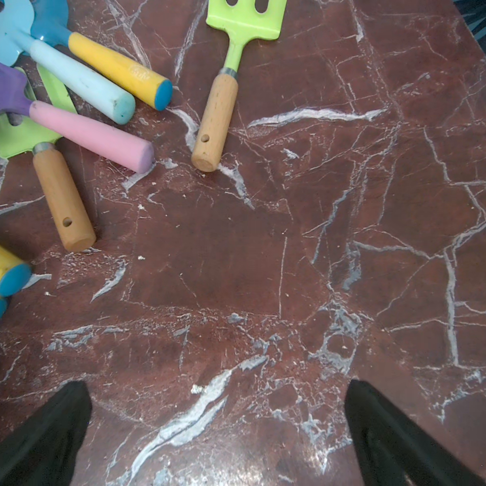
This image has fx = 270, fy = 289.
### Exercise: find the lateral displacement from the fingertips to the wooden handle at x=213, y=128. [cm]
Left 0.4 centimetres.

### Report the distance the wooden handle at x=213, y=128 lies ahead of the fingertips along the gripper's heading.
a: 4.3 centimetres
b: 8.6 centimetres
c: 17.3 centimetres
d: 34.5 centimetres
c

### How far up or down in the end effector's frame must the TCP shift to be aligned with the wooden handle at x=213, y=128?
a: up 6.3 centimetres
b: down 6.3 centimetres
a

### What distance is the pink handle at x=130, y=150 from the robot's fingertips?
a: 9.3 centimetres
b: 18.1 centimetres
b

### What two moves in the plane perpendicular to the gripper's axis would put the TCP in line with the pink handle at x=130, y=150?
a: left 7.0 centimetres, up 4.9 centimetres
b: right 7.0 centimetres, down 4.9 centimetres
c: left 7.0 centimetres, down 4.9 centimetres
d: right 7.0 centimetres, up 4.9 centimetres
a

